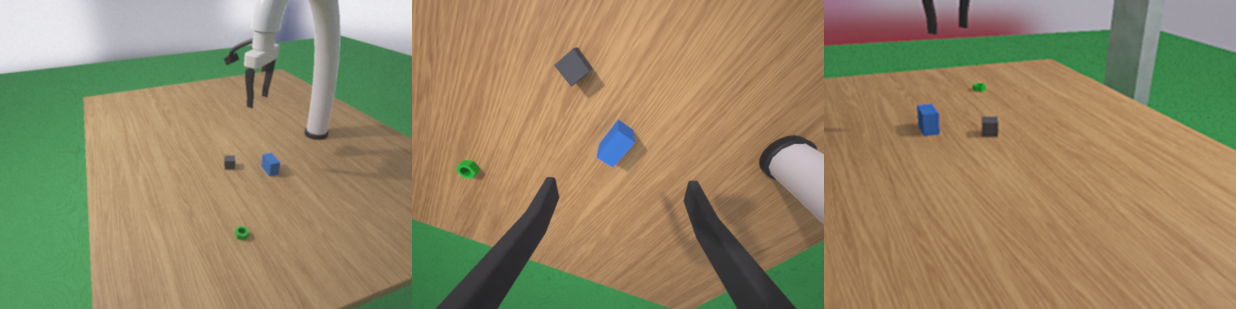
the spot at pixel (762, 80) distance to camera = 31 cm
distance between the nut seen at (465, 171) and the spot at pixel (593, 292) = 245 cm
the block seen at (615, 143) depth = 32 cm
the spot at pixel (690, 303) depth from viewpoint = 69 cm
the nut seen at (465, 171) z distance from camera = 40 cm
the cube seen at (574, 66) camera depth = 27 cm
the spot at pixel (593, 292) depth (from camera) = 229 cm
